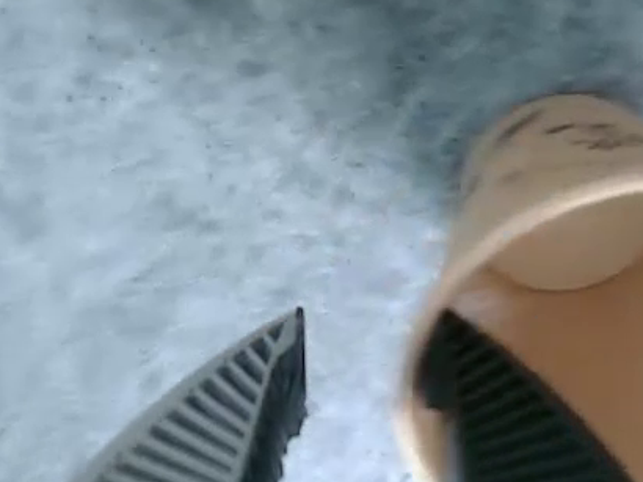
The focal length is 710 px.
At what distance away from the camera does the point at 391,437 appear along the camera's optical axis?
23.0 cm

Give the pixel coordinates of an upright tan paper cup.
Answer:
(640, 300)

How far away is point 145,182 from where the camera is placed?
0.197 metres

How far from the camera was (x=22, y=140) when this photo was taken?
0.195 meters

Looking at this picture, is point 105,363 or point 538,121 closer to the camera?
point 538,121

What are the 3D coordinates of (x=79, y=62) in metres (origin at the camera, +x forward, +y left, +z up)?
(0.185, 0.061, 0.045)

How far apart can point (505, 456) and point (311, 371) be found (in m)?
0.130

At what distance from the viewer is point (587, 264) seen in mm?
188

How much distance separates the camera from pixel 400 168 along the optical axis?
0.191m

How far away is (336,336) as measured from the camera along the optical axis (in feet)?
0.702

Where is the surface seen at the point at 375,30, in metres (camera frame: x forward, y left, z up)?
(0.177, -0.014, 0.053)

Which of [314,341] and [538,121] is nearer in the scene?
[538,121]

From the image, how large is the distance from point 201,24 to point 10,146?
6.2 centimetres

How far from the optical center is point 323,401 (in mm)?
225

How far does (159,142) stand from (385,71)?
6.3 centimetres

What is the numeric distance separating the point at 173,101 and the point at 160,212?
0.032 metres

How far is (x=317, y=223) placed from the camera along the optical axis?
0.652 feet
